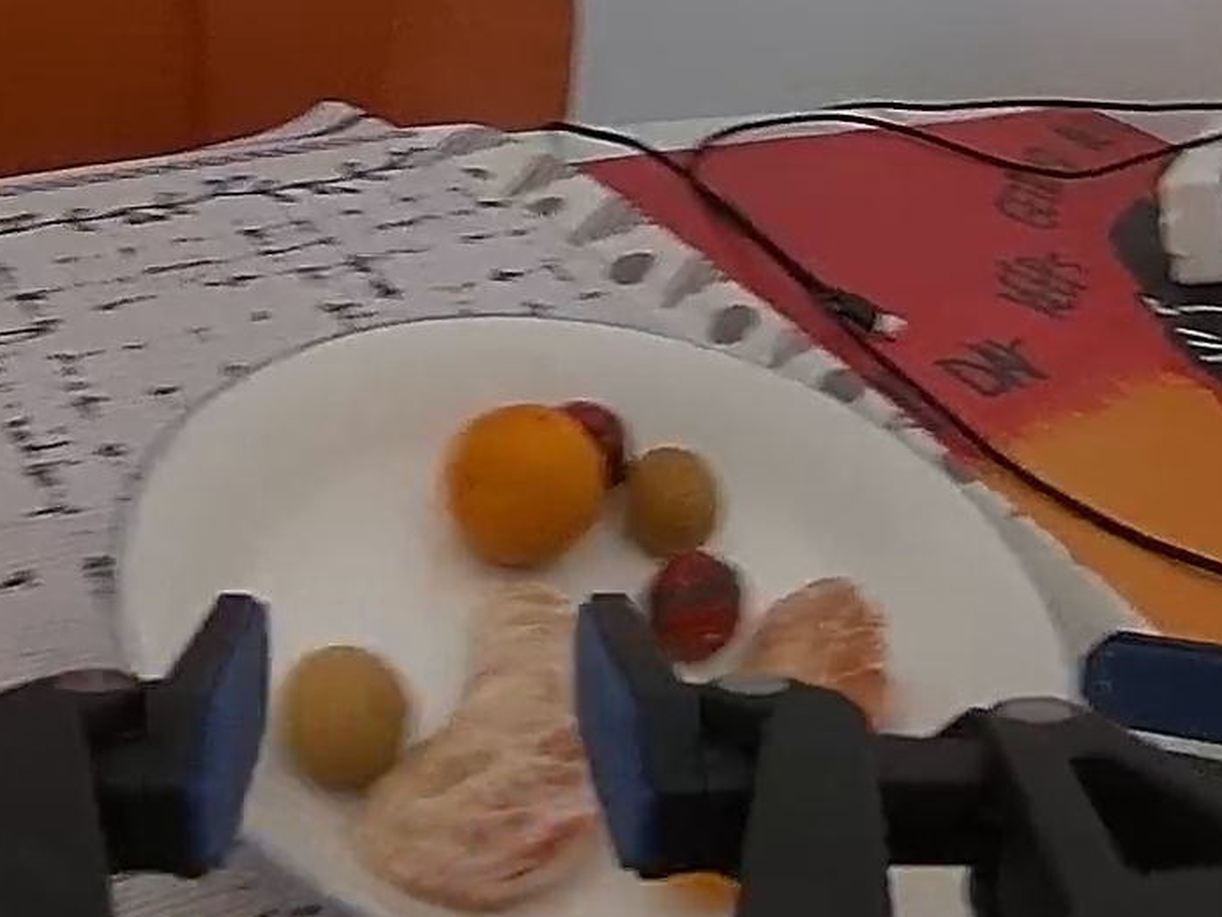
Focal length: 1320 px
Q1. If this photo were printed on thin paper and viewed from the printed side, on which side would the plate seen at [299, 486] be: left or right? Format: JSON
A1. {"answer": "left"}

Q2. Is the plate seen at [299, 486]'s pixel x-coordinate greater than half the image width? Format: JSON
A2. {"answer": "no"}

